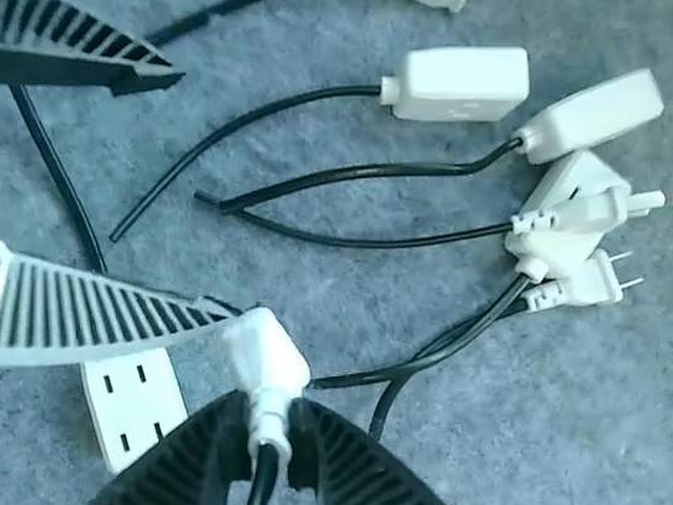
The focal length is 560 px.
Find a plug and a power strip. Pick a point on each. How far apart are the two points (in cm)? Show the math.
Plug: pixel (264, 355), depth ≈ 12.8 cm
Power strip: pixel (135, 413), depth ≈ 19.8 cm
Difference in the image plane ≈ 5.8 cm
Depth difference = 19.8 - 12.8 = 7.0 cm
Distance = √(difference in the image plane² + depth difference²) = √(5.8² + 7.0²) = 9.1 cm
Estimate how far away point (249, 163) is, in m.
0.23
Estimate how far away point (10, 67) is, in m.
0.11
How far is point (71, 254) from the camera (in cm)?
21.5
